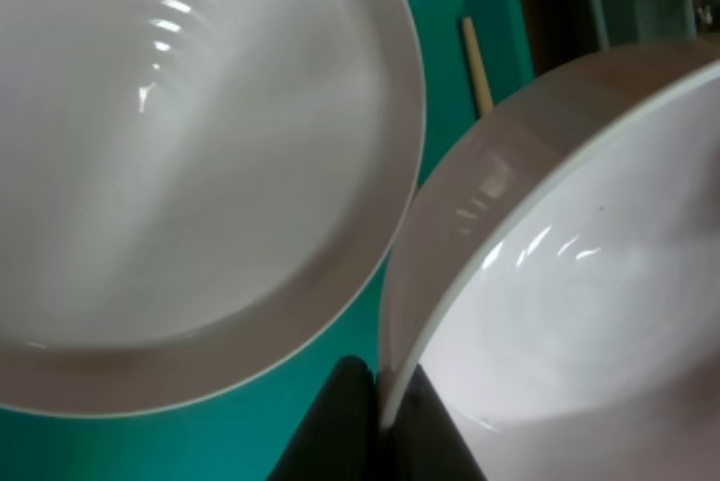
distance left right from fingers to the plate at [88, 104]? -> For the plate at [88, 104]: 0.092 m to the left.
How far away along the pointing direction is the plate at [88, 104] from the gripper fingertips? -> That'd be 0.118 m.
